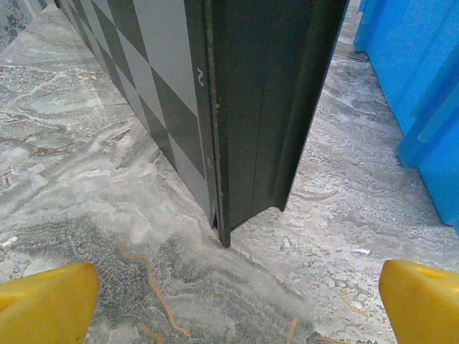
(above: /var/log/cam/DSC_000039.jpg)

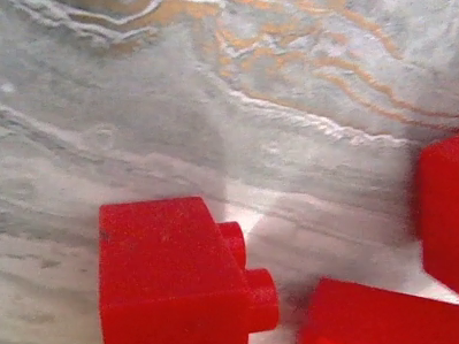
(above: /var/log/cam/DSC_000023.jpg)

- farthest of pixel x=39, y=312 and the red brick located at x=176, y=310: Pixel x=39, y=312.
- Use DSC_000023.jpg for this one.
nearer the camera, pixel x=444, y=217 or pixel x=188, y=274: Pixel x=188, y=274.
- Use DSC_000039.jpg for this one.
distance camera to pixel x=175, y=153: 16 centimetres.
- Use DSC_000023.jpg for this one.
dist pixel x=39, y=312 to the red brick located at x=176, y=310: 4 centimetres.
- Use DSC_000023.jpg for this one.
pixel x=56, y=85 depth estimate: 7 centimetres.
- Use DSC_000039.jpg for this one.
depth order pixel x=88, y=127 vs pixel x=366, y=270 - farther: Pixel x=88, y=127.
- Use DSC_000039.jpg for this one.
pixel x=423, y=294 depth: 7 centimetres.
